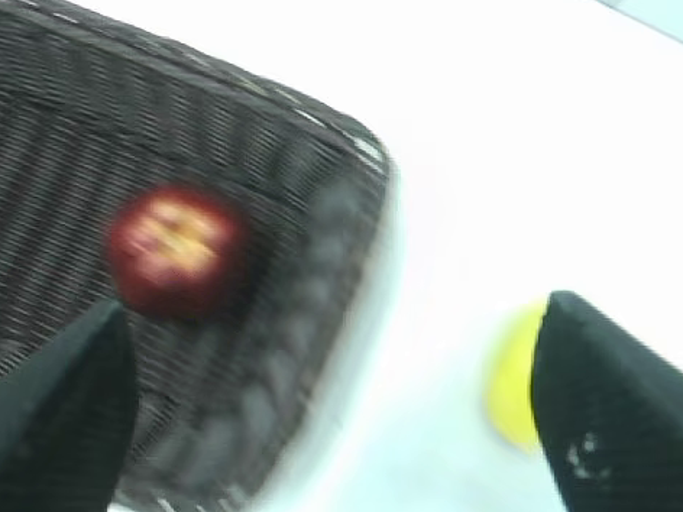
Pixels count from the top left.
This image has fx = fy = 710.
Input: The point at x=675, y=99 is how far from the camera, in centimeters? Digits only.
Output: 42
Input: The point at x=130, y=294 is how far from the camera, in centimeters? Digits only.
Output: 38
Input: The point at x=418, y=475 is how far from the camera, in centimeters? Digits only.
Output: 41
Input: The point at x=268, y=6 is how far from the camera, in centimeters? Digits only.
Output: 42
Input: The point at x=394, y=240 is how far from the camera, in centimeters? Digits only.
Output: 41
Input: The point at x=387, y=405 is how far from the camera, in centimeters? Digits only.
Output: 41
